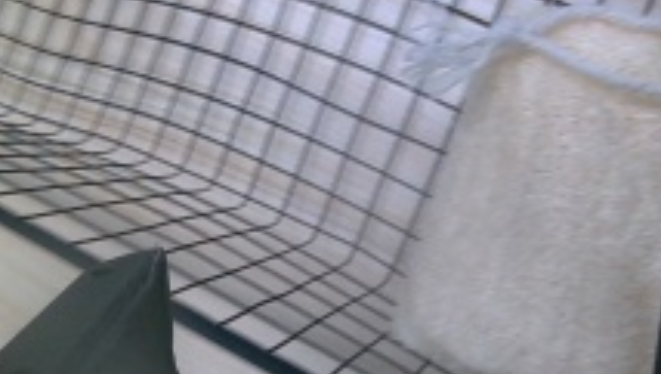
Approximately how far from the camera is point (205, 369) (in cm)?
22.3

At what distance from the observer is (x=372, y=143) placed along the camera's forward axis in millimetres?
205

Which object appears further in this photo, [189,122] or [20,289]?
[20,289]

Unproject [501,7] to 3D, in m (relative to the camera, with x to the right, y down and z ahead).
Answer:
(0.048, -0.050, 0.192)

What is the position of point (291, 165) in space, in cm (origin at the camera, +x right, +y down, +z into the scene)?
(-1.2, -0.6, 21.4)

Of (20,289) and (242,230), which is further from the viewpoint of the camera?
(20,289)

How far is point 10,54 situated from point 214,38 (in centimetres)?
8.9

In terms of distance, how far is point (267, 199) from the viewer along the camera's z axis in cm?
21.7

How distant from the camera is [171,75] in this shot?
9.20 inches

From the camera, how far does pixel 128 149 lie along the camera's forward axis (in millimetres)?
239

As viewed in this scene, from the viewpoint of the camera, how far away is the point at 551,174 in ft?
0.411

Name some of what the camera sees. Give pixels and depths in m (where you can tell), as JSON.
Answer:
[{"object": "cream sponge pouch", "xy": [576, 227], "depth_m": 0.122}, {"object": "basket mesh", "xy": [84, 75]}]

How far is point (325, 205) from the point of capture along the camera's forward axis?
0.209 meters

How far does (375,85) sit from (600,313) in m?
0.108

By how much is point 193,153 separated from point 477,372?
0.441 feet

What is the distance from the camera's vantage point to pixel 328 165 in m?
0.209

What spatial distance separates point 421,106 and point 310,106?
0.117ft

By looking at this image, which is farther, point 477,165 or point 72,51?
point 72,51
